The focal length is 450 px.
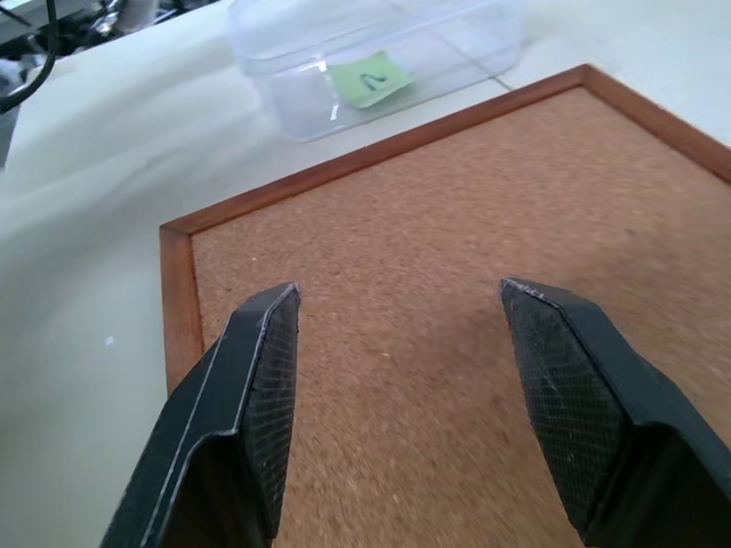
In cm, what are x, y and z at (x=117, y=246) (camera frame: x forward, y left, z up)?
(28.8, 15.6, 1.7)

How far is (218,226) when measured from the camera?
271mm

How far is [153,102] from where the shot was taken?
1.359ft

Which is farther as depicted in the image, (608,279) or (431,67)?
(431,67)

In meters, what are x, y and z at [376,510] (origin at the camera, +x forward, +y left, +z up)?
(0.155, -0.006, -0.082)

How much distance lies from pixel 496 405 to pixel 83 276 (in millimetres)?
251

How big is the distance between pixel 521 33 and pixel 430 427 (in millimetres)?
332

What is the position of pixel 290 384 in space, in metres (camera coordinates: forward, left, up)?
(0.084, 0.013, -0.021)

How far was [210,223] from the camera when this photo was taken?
0.273 m

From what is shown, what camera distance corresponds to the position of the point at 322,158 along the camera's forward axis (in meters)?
0.304

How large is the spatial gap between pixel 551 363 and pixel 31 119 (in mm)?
543

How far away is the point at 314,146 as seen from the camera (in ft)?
1.032

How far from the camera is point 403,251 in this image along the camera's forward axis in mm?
229

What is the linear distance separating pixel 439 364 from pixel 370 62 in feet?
0.931

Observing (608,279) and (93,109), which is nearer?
(608,279)

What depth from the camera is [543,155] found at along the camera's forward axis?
0.254 m

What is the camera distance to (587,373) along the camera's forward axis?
65 mm

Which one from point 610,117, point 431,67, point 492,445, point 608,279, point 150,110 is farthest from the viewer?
point 150,110

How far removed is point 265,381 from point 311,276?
163 millimetres

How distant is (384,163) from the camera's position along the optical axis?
0.278m

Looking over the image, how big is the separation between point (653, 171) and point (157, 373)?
0.886 ft

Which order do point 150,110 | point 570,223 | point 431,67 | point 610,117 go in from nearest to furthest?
point 570,223
point 610,117
point 431,67
point 150,110

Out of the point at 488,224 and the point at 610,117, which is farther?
the point at 610,117
